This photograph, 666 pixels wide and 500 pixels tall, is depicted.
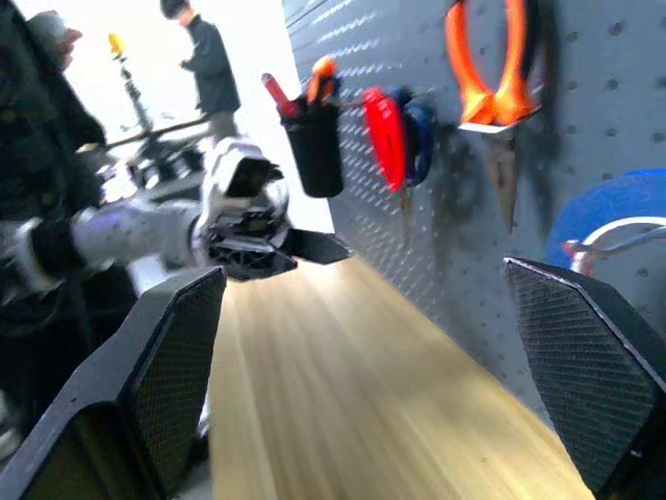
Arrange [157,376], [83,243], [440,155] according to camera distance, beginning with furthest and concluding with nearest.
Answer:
1. [83,243]
2. [440,155]
3. [157,376]

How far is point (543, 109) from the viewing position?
241 mm

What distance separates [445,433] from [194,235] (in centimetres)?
29.4

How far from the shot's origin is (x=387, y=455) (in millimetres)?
362

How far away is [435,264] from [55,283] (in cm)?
41.4

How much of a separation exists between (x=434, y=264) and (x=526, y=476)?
21.2 centimetres

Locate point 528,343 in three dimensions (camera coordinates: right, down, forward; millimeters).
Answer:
(46, 22, 94)

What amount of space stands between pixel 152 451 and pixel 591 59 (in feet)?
0.808

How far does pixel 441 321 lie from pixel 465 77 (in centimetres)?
30.1

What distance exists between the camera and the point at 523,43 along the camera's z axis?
224mm

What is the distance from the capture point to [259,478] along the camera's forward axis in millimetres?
377

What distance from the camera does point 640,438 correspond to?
62mm

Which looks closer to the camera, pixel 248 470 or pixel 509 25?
pixel 509 25

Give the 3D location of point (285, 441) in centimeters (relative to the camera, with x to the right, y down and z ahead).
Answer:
(-4.1, 19.2, 40.8)

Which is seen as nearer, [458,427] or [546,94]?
[546,94]

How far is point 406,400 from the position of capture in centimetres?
41.1

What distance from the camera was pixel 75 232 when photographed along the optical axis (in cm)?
43.2

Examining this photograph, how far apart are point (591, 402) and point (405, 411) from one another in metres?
0.355

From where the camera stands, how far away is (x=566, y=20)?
21.0 centimetres

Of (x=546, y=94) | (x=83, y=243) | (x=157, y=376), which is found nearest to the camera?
(x=157, y=376)

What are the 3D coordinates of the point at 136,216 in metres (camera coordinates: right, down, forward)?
(-0.196, -0.033, 0.424)

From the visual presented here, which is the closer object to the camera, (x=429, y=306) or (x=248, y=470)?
(x=248, y=470)

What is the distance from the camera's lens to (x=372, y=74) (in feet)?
1.422
